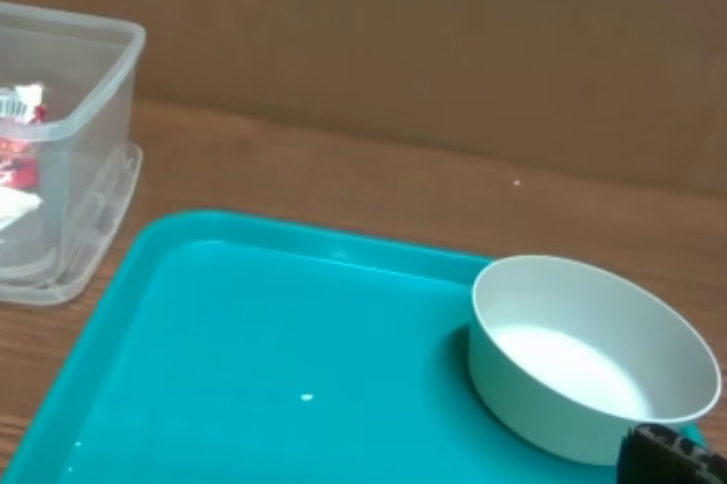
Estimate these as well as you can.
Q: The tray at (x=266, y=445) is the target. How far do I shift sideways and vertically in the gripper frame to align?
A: Left: 0.6 inches, down: 6.0 inches.
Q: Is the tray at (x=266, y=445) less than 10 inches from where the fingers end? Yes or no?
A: Yes.
